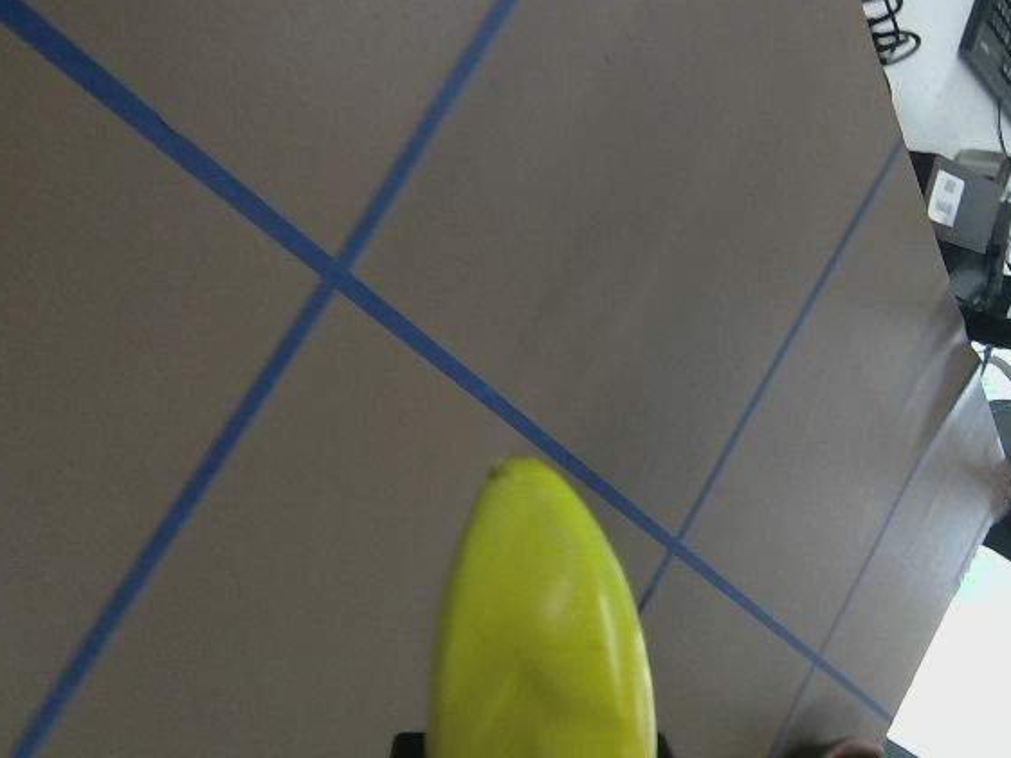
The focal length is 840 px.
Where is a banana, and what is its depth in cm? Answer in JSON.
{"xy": [539, 676], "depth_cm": 12.6}
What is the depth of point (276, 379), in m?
0.376
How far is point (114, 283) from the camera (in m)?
0.318
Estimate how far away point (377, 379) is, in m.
0.413
